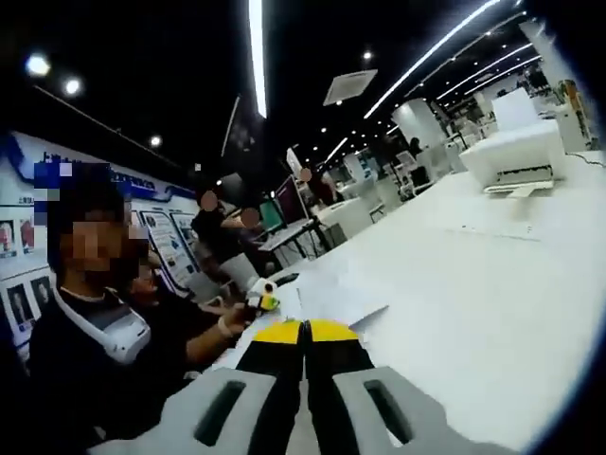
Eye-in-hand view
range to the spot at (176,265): 205 cm
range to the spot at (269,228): 186 cm
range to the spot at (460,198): 55 cm
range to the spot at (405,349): 21 cm
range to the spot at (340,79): 246 cm
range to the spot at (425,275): 34 cm
